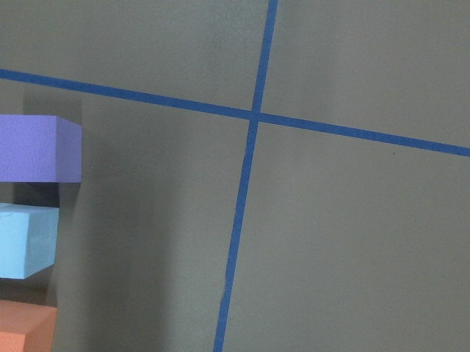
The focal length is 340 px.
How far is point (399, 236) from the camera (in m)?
0.395
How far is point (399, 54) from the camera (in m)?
0.395
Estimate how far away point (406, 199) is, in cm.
39.5
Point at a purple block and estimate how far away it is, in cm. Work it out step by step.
Location: (37, 146)
Edge pixels: (41, 115), (41, 182)
Size in the image = 182 − 115 = 67 px
True size ≈ 6.1 cm
Depth = focal length × true size ÷ size in the image = 340 × 6.1 ÷ 67 = 31.0 cm
